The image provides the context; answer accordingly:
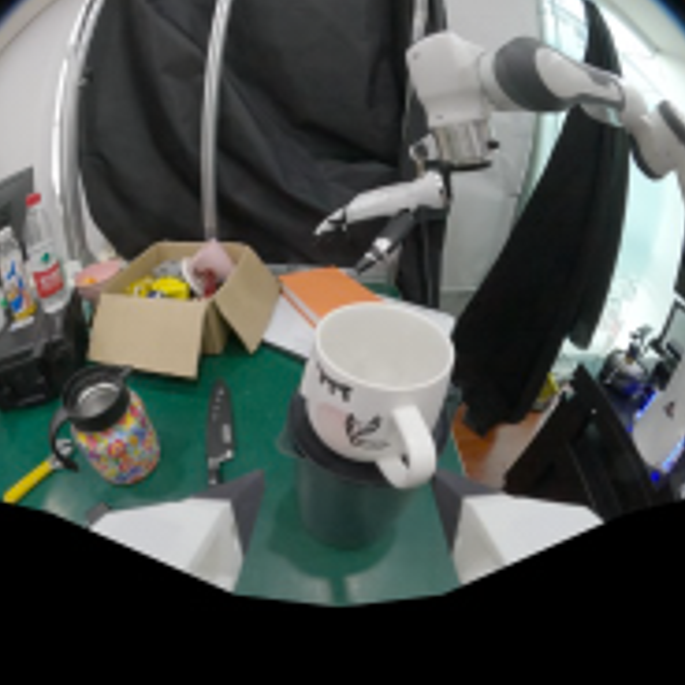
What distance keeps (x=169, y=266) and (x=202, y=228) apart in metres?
0.236

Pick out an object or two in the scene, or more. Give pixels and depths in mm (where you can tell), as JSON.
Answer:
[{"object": "open cardboard box", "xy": [173, 314], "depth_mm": 479}, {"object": "dark green cylinder", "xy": [348, 496], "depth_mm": 231}, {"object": "white mug", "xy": [374, 389], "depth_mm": 168}, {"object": "glass jar", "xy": [106, 429]}, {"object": "knife", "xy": [217, 433], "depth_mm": 426}]

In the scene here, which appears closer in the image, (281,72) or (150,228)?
(281,72)

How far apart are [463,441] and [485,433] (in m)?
0.109

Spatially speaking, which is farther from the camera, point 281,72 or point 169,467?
point 281,72

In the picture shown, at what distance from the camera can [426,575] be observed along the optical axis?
29.4cm

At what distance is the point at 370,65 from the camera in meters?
0.581

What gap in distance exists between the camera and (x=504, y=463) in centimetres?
121.7

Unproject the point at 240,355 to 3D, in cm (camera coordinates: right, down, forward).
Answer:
(-18.6, 2.6, 57.4)

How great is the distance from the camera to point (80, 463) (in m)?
0.335

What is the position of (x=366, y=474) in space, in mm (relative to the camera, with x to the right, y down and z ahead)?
(17, 91, 211)

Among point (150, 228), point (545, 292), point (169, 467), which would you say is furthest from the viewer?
point (545, 292)

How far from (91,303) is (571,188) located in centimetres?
144.9

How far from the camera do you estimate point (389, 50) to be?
57.5 cm

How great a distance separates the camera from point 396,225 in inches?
15.61

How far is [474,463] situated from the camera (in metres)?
1.231

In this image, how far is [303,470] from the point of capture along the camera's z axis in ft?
0.810

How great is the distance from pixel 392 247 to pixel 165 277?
0.501 metres
